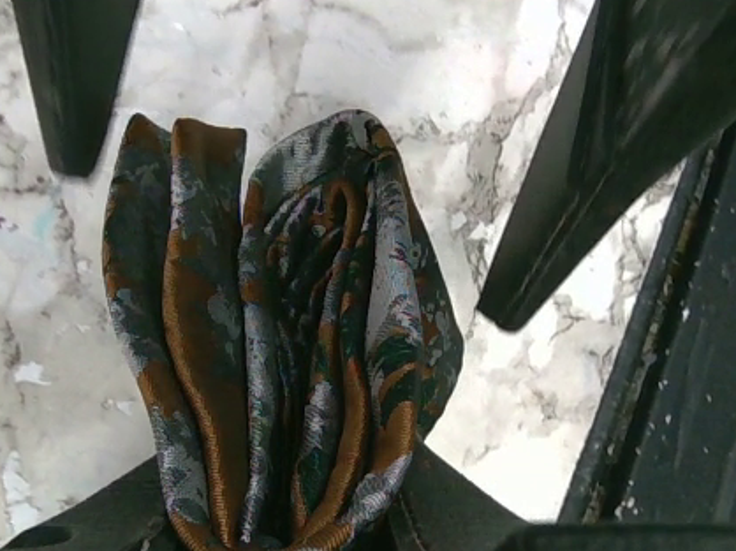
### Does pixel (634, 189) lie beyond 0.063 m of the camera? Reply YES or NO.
YES.

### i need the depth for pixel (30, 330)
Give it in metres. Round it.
Close to 0.19 m.

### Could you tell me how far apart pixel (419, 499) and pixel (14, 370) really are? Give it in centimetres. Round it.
It comes to 15 cm.

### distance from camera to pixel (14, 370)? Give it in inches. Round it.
Depth: 7 in.

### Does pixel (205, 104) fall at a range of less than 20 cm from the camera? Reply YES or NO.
NO.

